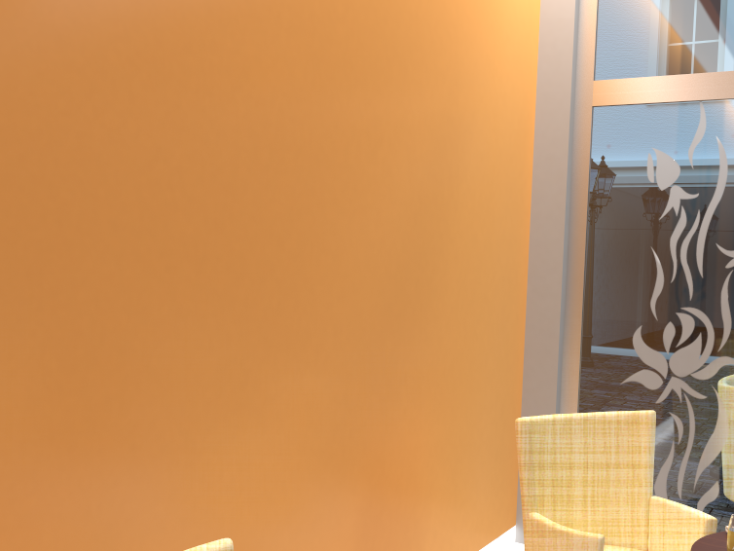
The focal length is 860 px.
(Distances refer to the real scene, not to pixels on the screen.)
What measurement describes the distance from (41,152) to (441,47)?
7.43ft

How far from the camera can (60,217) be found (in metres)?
2.04

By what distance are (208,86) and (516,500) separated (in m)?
3.37

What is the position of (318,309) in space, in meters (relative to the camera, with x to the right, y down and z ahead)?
(-0.17, 0.12, 3.06)

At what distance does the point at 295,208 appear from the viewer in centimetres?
290

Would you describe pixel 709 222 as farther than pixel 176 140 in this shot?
Yes

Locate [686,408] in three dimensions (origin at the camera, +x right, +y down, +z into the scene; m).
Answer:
(1.69, 0.70, 4.63)

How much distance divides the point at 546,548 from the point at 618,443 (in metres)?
0.70

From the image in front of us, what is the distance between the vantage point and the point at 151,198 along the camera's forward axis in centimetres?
231

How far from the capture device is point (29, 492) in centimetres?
200

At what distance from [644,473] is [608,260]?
61.6 inches

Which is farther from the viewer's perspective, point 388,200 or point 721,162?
point 721,162

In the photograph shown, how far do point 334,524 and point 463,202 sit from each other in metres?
1.68

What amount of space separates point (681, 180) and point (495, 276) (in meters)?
1.13

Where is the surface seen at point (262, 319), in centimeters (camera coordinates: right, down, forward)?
(-34, 14, 277)

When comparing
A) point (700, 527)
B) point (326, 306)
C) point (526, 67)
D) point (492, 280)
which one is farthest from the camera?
point (526, 67)

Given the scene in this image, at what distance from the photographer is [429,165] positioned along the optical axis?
12.4 feet

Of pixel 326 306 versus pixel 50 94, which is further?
pixel 326 306

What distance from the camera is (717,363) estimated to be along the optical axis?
456cm

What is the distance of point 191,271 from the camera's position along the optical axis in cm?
246

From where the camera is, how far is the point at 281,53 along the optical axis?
2795 mm

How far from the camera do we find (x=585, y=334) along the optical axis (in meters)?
4.90

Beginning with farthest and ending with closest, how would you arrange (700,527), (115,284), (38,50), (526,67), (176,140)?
(526,67) > (700,527) > (176,140) > (115,284) > (38,50)
